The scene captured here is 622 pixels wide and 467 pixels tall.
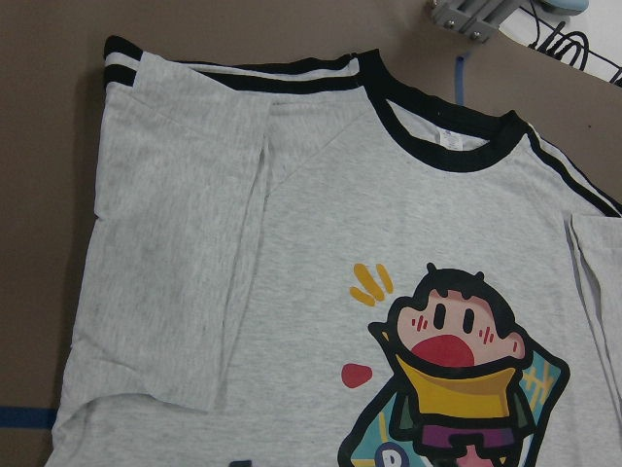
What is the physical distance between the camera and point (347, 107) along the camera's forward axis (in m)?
0.377

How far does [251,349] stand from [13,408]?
129 millimetres

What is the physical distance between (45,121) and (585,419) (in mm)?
464

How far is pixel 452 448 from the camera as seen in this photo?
0.320 m

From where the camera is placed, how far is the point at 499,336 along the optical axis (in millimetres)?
367

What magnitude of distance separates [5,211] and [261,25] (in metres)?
0.235

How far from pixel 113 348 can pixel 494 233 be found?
12.44 inches

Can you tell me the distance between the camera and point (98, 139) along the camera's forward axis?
290 mm

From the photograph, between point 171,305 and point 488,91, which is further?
point 488,91

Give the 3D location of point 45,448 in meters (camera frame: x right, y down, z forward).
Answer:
(-0.137, 0.109, 0.232)

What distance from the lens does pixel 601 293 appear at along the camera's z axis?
1.379ft

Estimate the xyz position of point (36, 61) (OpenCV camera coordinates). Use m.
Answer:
(-0.177, -0.112, 0.289)

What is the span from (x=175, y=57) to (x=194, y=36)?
0.025 metres

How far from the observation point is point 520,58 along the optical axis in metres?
0.494

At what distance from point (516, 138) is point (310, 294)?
272 mm

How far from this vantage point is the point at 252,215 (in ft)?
1.028

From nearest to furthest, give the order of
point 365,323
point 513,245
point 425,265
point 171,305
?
point 171,305 → point 365,323 → point 425,265 → point 513,245

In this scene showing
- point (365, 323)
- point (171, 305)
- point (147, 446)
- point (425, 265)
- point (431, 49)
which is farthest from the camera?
point (431, 49)

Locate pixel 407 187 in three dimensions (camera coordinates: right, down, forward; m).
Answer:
(0.080, -0.041, 0.377)

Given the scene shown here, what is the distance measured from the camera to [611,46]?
77.6cm

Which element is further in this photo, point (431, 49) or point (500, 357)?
point (431, 49)

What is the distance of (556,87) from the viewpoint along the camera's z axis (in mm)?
506

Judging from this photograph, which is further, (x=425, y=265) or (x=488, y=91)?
(x=488, y=91)
